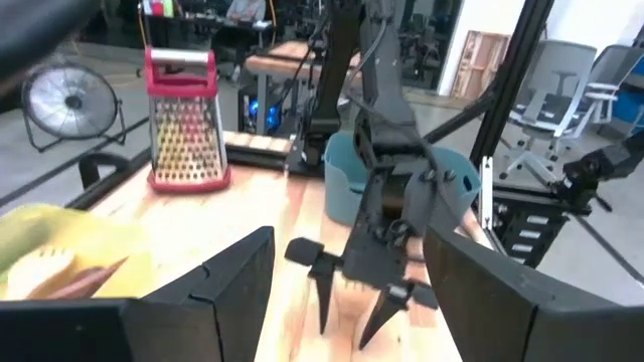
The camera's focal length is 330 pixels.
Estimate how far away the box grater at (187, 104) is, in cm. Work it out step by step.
Real size ≈ 25.3 cm
Edges: (186, 52), (189, 192)
Size in pixels = √((189 - 186)² + (192 - 52)²) = 140 px
Distance from the camera = focal length · real size / size in pixels = 330 · 25.3 / 140 = 59.6 cm
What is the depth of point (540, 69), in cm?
274.9
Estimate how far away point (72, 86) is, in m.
2.331
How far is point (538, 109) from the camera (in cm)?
287.2
